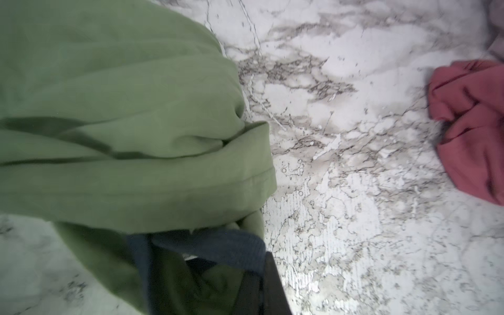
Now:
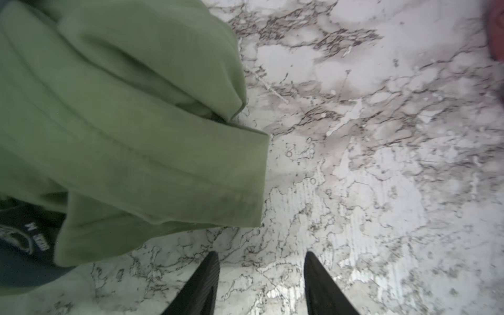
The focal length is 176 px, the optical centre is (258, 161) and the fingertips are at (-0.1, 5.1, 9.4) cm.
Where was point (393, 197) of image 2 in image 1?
[359, 211]
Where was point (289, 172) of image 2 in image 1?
[283, 184]
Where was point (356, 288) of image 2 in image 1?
[327, 280]
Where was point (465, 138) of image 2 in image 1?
[410, 172]
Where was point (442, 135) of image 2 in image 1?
[395, 168]
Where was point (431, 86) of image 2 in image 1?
[389, 131]
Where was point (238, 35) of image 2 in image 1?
[250, 72]
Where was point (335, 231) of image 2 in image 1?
[315, 234]
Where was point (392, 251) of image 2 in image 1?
[355, 252]
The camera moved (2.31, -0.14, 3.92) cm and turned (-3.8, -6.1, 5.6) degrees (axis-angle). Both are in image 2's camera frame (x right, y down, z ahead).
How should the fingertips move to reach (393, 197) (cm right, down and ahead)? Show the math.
Same point in image 1: (359, 211)
Lens distortion: small
With the camera's turn undone = (359, 211) rotated by (3.8, 6.1, -5.6) degrees = (388, 190)
Parallax in y = 190 - 197 = -7 px, too small to triangulate
Estimated depth ≈ 15.4 cm
Right of the camera ≈ 11.7 cm
Down from the camera ≈ 2.9 cm
From the fingertips = (right, down, depth) - fingertips = (11.7, 2.9, 15.4) - (-0.1, 5.1, 9.4) = (11.8, -2.2, 6.0) cm
Between the fingers? no
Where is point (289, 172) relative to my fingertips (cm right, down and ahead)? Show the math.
Same point in image 1: (283, 184)
Lens distortion: small
With the camera's turn undone = (283, 184) rotated by (3.8, 6.1, -5.6) degrees = (304, 169)
Parallax in x = 304 - 289 = 15 px
Pixels from centre = 304 - 258 = 46 px
Depth = (focal length × move right - pixels from centre × move ahead) / parallax = (176 × 2.31 - 46 × 3.92) / 15 = (406.56 - 180.32) / 15 = 226.24 / 15 = 15.1 cm
Right of the camera ≈ 2.6 cm
Down from the camera ≈ 0.8 cm
From the fingertips = (right, down, depth) - fingertips = (2.6, 0.8, 15.1) - (-0.1, 5.1, 9.4) = (2.7, -4.3, 5.7) cm
Between the fingers? no
